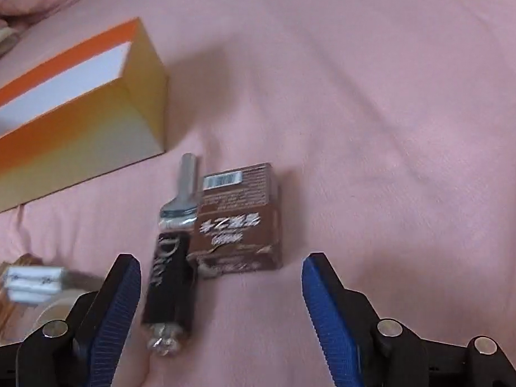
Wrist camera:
(1) If you push the black Dior tube toward the centre of the photo, on which side of it are you, left or right? Return JSON.
Solution: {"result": "left"}
(2) Splitting the photo down the middle, which half would be wrong to throw away if the black Dior tube is needed, left or right? Return JSON.
Solution: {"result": "left"}
